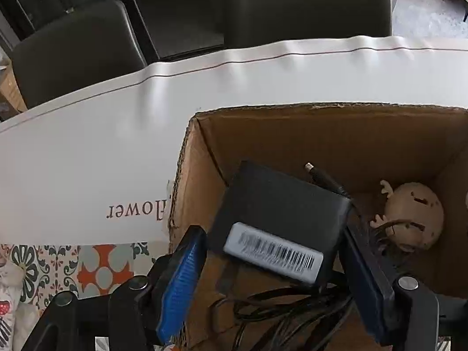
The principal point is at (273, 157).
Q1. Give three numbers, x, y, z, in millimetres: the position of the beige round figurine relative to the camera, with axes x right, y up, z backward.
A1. 138, -45, -237

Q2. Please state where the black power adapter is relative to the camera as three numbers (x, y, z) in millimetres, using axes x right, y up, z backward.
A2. 3, -24, -102

